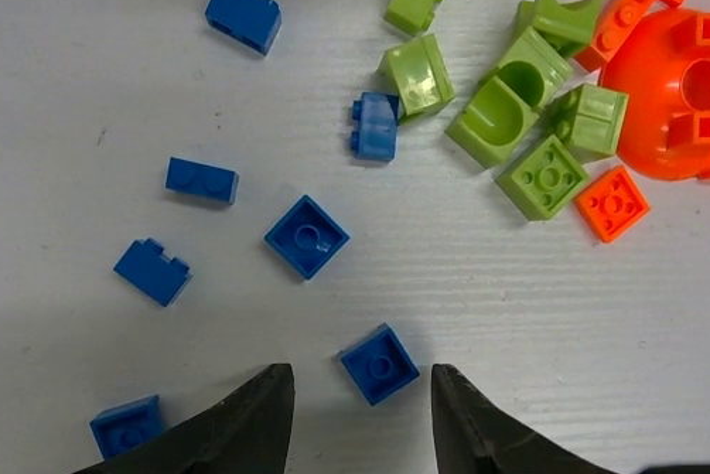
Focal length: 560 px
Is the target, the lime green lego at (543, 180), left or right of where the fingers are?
right
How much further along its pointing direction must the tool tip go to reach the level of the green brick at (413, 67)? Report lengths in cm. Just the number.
4.8
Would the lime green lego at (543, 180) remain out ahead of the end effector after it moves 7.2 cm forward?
Nope.
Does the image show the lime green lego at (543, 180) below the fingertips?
Nope.
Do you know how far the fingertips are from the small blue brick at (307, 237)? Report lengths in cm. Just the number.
4.0
